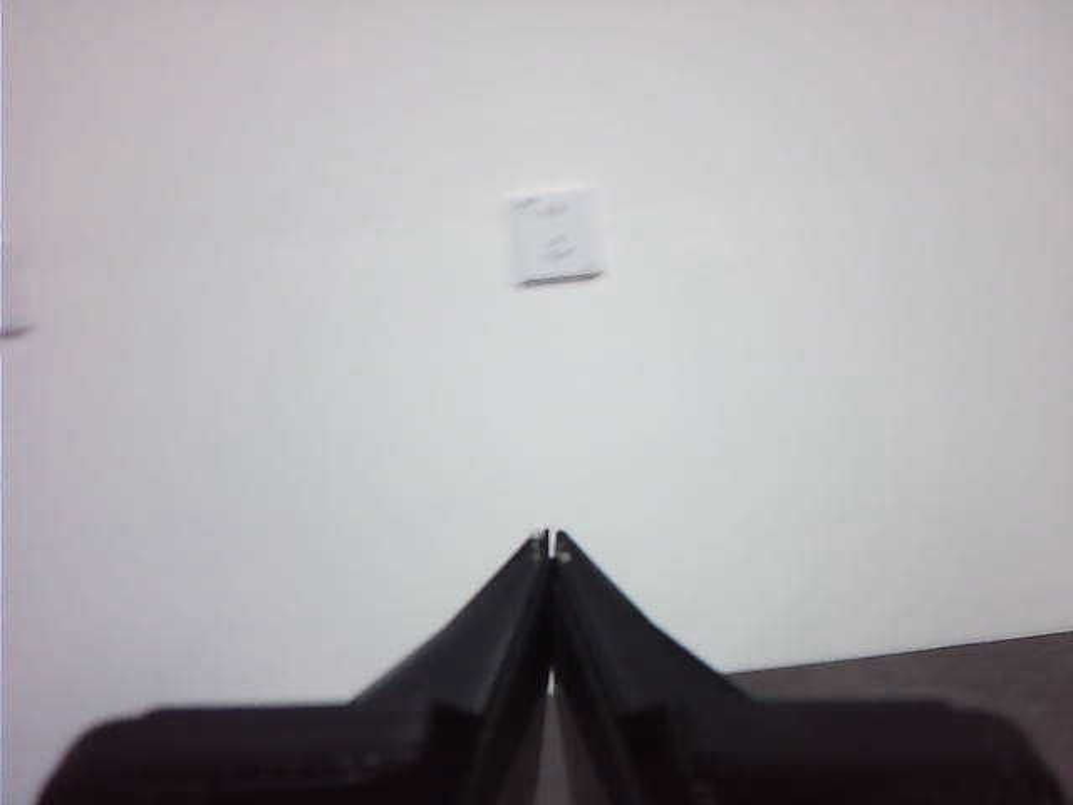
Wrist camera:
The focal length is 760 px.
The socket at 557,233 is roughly 9.9 cm across.
